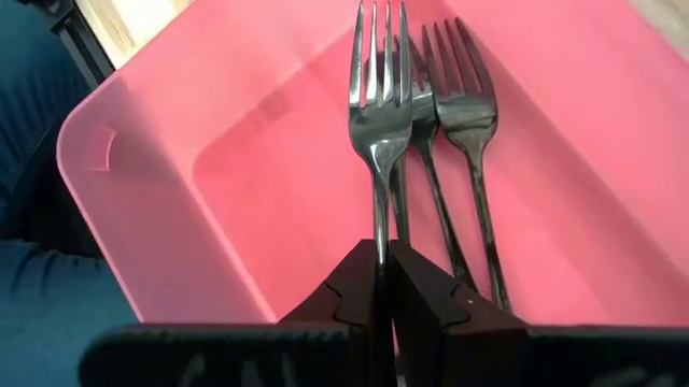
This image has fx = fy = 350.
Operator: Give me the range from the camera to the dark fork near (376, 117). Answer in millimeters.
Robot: 114 mm.
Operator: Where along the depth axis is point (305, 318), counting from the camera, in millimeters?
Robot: 60 mm.
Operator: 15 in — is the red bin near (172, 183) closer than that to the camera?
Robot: Yes.
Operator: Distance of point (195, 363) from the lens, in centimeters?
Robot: 3.5 cm.
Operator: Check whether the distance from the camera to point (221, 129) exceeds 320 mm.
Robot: No.
